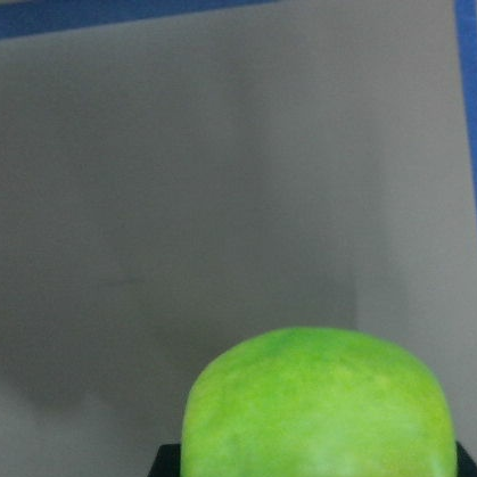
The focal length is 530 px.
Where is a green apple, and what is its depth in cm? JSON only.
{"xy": [320, 437], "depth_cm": 12.5}
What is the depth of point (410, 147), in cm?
20.2
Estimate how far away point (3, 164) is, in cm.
16.3
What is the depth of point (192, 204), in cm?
18.1
